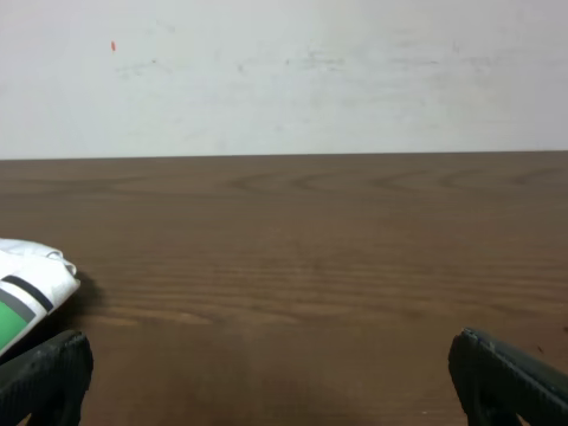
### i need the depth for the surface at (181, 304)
0.331 meters.

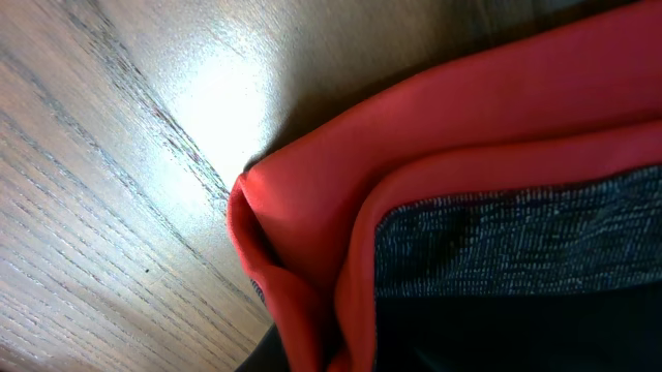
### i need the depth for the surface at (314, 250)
0.079 meters.

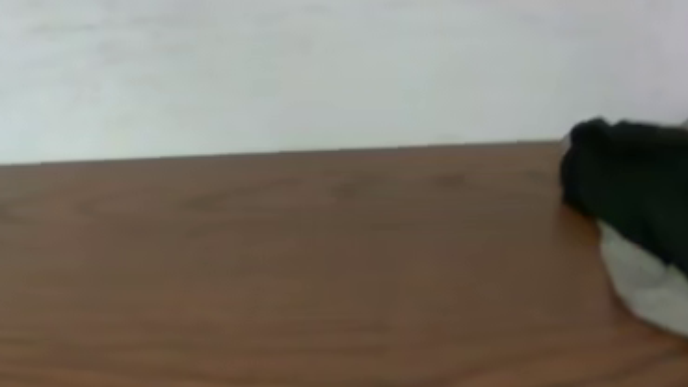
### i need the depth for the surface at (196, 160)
0.607 meters.

